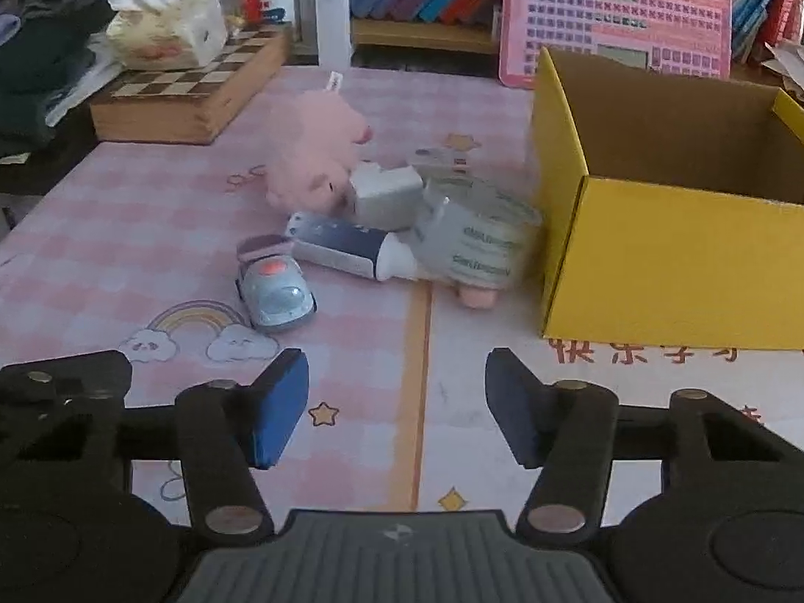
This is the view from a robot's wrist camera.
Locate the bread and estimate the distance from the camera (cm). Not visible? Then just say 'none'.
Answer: none
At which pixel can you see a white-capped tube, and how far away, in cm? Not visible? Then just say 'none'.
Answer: (347, 248), 36.3 centimeters
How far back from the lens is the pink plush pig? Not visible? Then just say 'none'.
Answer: 39.8 centimeters
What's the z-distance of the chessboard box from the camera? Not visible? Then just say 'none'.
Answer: 51.5 centimeters
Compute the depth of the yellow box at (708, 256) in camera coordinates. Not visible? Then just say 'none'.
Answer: 28.3 centimeters
